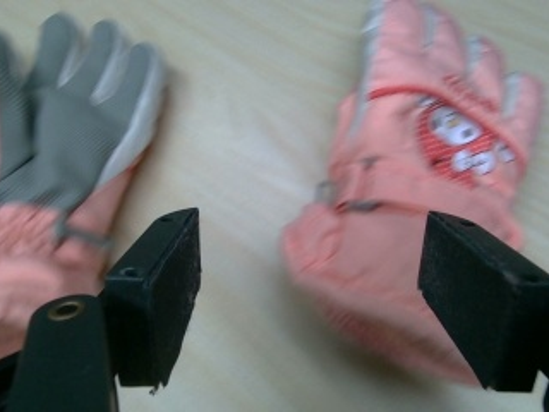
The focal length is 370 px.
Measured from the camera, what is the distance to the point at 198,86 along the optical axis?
0.799 ft

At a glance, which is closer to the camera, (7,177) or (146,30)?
(7,177)

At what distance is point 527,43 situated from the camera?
24.4cm

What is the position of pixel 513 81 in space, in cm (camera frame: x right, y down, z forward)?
(11.6, -6.1, 18.0)

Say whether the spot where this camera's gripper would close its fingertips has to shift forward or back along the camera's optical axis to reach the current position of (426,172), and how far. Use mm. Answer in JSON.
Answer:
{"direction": "forward", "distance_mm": 41}

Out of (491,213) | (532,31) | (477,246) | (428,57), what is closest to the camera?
(477,246)

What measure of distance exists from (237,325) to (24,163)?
12.9 cm

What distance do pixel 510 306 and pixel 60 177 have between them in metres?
0.182

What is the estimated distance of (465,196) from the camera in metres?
0.146

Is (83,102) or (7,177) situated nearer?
(7,177)

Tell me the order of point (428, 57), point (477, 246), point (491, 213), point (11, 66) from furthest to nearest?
point (11, 66) → point (428, 57) → point (491, 213) → point (477, 246)

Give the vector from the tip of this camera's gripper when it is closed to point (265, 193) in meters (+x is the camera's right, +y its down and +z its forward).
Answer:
(-0.014, -0.014, 0.094)

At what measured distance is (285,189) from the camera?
207mm

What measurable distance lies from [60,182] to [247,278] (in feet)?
0.326

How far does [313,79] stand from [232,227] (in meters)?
0.113

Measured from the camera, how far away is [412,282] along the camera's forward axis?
5.25 inches

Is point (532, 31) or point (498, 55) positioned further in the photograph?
point (532, 31)

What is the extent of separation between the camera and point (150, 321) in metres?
0.067

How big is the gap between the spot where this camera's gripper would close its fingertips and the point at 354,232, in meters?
0.039

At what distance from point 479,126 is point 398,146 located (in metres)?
0.041

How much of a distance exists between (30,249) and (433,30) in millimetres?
209

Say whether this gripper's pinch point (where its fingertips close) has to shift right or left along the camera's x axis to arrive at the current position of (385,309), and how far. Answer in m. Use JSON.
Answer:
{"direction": "right", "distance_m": 0.030}

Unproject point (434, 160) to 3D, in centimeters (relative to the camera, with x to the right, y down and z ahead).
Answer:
(6.8, -1.9, 15.8)

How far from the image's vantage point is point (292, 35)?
10.24 inches

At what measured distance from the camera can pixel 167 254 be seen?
0.076 meters

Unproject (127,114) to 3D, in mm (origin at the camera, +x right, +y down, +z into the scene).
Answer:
(-81, -51, 206)

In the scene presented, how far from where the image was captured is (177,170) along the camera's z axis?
0.216 metres
